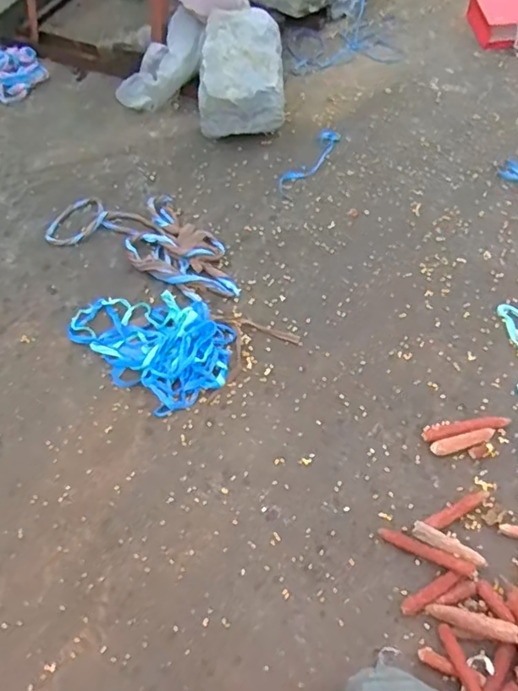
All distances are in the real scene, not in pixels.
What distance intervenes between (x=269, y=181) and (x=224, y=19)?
0.687m

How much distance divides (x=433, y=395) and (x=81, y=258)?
3.959ft

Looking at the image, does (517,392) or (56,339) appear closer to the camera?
(517,392)

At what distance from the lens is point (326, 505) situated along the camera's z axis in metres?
1.316

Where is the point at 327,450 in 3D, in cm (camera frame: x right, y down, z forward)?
(17.1, 26.5, 138.9)

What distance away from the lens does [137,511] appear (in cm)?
136.1

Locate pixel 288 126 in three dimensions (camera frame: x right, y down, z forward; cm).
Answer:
(11.2, -84.0, 212.0)

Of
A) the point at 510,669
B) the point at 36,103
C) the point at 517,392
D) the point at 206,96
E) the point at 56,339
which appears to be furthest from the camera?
the point at 36,103

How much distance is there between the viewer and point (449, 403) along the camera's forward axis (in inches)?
56.44

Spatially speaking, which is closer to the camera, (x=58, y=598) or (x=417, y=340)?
(x=58, y=598)

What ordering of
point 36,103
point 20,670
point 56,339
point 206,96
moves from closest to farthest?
1. point 20,670
2. point 56,339
3. point 206,96
4. point 36,103

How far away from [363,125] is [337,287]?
2.616 feet

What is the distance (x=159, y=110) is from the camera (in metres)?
2.284

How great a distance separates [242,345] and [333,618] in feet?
2.412

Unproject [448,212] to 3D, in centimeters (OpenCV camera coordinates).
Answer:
(62.7, -44.2, 183.0)

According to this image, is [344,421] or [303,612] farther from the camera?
[344,421]

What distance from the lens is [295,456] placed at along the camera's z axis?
1.389 m

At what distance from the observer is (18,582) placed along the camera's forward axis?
130.9 cm

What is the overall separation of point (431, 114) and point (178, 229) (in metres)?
1.082

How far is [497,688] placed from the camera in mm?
1067

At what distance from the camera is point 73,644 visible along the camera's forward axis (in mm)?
1218

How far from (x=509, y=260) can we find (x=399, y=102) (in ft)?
2.924

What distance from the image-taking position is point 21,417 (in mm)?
1534
